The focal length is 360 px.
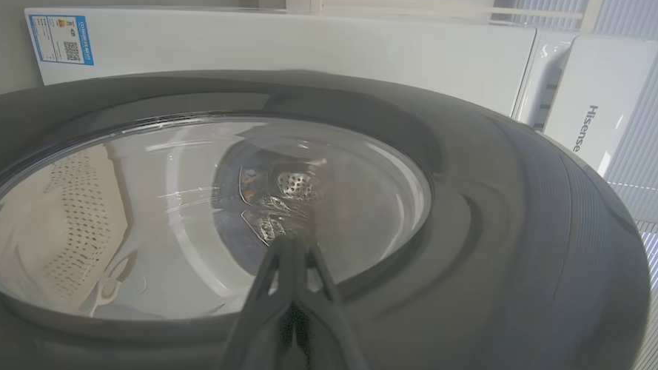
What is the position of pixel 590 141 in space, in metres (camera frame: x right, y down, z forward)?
(0.270, -0.045, 0.386)

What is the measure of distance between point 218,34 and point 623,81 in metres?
0.431

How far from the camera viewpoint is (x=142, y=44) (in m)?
0.463

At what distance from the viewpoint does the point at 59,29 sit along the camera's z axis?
0.488 m

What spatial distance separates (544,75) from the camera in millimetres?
362

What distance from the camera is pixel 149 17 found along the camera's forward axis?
0.441 m

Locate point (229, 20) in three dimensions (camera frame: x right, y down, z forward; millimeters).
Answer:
(-116, -194, 415)

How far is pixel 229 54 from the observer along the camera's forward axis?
1.435 ft

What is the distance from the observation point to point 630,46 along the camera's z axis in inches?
13.42

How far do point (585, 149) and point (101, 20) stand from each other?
2.006 ft

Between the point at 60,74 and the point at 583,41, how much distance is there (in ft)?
2.196

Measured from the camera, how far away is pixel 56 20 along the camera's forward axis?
48.3 centimetres

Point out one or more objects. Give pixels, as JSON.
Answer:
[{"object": "washing machine door", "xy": [496, 217]}]

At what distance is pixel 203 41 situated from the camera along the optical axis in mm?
438

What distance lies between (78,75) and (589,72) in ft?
2.121
